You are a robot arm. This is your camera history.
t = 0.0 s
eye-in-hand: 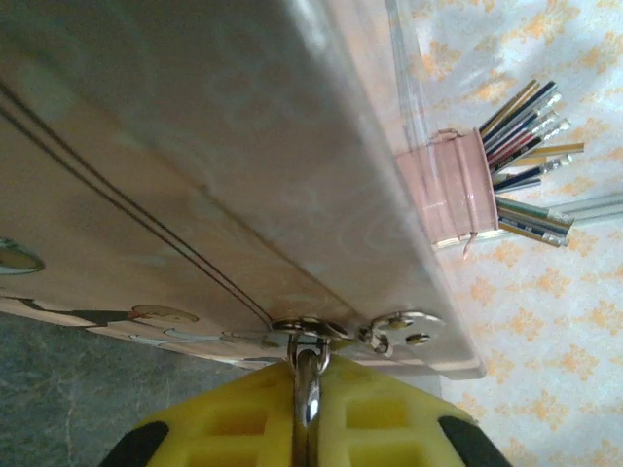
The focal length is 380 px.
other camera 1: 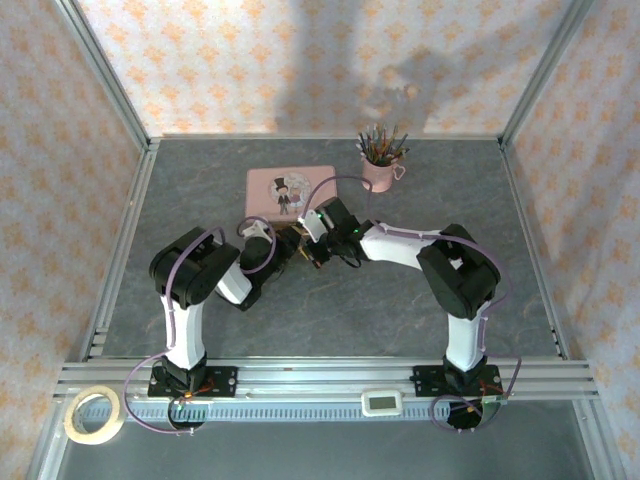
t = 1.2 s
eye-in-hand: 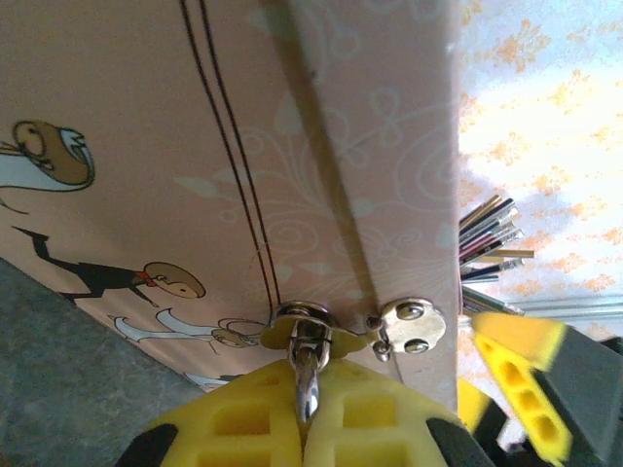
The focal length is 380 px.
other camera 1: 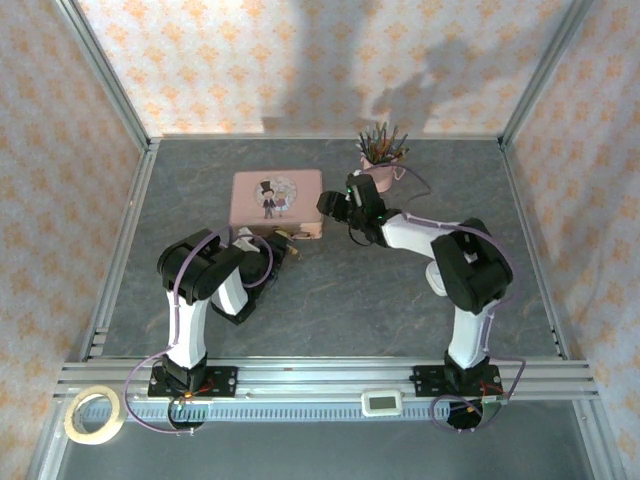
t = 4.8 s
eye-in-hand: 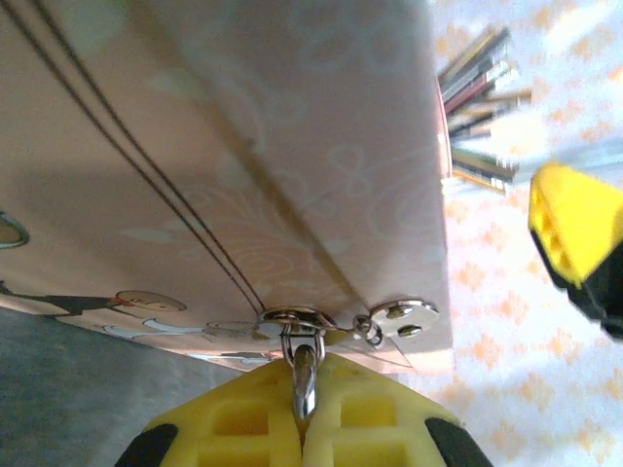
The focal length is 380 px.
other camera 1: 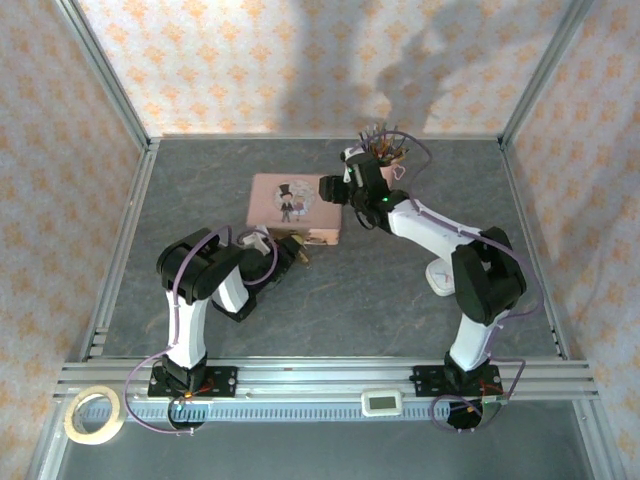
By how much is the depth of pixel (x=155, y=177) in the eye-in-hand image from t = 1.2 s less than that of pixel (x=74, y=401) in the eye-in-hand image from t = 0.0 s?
1.3 inches.
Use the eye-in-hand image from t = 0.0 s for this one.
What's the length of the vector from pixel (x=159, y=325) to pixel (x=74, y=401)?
1.0 inches.
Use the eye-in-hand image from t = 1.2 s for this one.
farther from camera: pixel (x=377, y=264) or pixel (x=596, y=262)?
Pixel (x=596, y=262).
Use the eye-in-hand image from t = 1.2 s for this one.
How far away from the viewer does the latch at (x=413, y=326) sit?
3.2 inches.
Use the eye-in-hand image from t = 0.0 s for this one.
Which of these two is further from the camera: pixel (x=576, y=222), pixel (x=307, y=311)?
Pixel (x=576, y=222).
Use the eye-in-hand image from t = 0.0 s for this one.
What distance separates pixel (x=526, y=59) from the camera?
18.5 inches.
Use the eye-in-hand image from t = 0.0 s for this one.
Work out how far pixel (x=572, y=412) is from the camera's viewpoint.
23.6 inches.
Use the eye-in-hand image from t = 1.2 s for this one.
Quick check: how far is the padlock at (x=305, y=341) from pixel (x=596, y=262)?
31.5 inches.
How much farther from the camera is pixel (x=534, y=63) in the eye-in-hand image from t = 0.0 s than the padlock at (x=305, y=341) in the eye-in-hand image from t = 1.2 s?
15.5 inches.
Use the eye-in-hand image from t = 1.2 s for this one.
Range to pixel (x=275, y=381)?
3.0 inches.
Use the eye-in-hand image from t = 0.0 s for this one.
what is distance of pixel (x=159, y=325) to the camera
3.8 inches.
